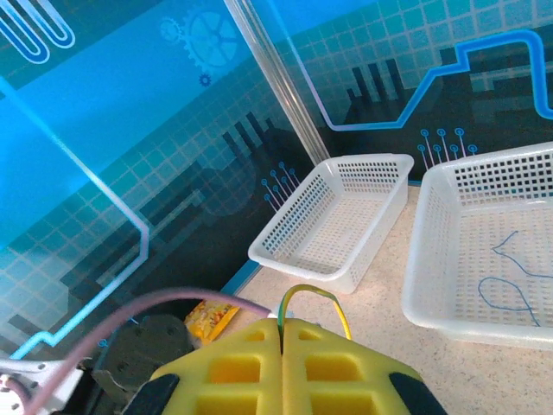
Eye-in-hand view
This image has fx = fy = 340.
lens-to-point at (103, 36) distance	25.4 in
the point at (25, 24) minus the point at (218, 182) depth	-10.3 in
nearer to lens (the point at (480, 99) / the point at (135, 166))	the point at (480, 99)
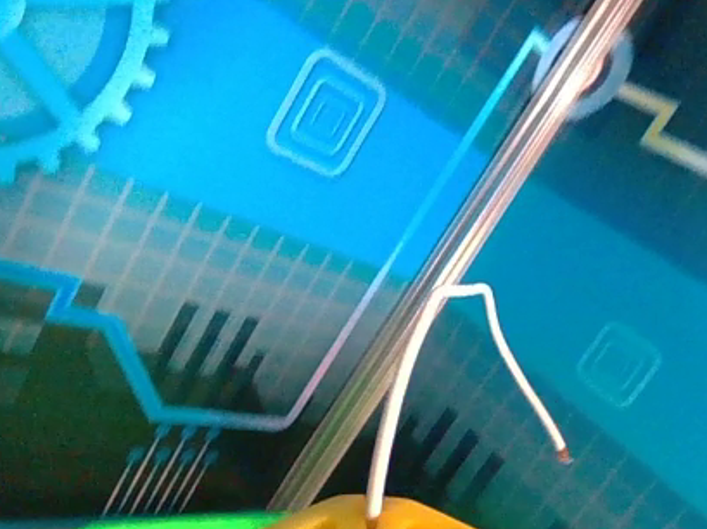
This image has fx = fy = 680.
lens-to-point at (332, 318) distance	33.6 in
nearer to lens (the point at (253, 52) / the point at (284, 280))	the point at (253, 52)
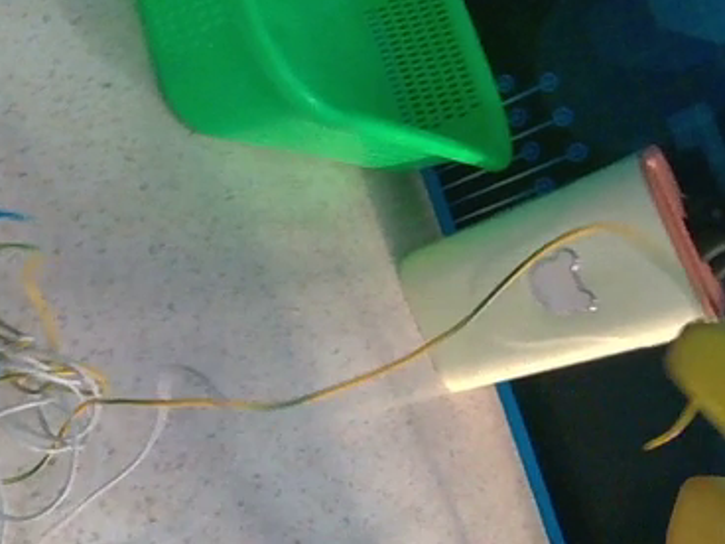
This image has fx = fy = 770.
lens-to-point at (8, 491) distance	11.1 in
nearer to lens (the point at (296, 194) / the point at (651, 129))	the point at (296, 194)
